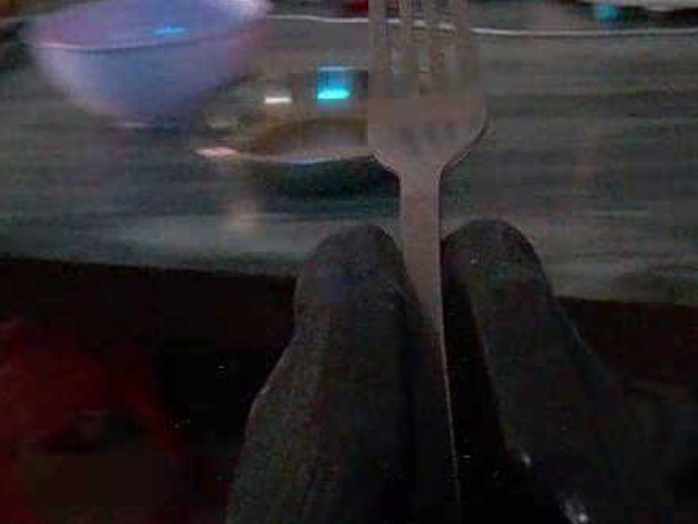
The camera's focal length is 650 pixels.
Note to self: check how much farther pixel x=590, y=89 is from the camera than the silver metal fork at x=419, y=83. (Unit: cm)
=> 24.5 centimetres
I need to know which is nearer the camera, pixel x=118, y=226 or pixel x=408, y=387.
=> pixel x=408, y=387
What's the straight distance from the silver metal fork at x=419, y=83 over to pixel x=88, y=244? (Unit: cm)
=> 19.2 centimetres
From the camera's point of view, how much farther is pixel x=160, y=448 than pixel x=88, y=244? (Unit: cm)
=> 61.5 centimetres
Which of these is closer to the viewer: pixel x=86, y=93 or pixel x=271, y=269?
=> pixel x=271, y=269
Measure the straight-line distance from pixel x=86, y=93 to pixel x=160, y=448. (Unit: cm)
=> 64.7 centimetres
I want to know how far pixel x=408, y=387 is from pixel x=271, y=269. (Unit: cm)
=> 18.5 centimetres
